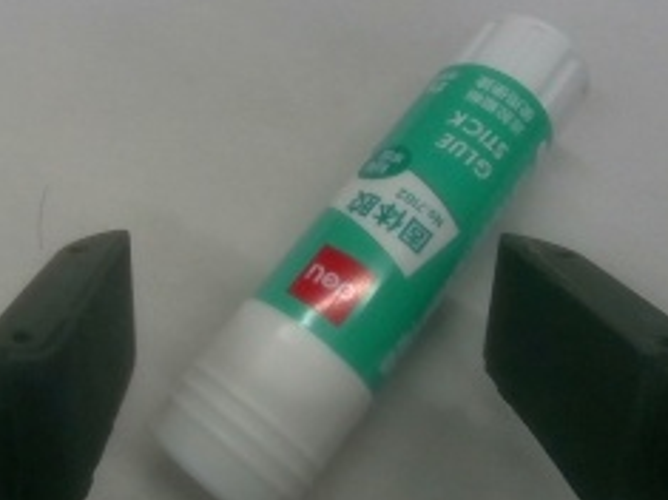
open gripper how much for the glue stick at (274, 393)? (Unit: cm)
2.2 centimetres

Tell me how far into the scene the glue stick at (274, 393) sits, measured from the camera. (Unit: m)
0.087 metres

